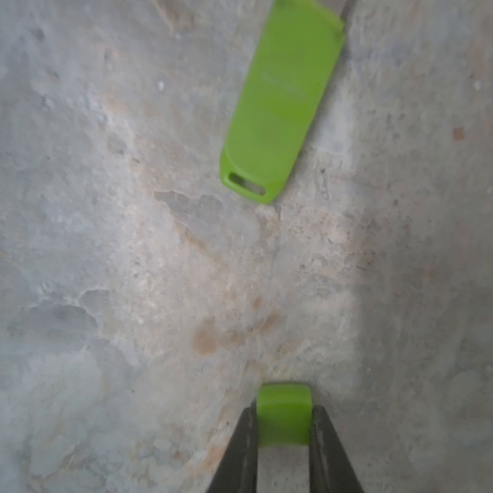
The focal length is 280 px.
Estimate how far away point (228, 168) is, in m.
0.074
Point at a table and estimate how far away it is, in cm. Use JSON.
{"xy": [70, 255], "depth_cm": 8.3}
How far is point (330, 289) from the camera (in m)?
0.089
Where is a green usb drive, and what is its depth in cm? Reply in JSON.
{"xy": [282, 97], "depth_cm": 7.0}
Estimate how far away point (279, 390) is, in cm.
9.1
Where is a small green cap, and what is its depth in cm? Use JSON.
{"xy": [284, 403], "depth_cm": 8.7}
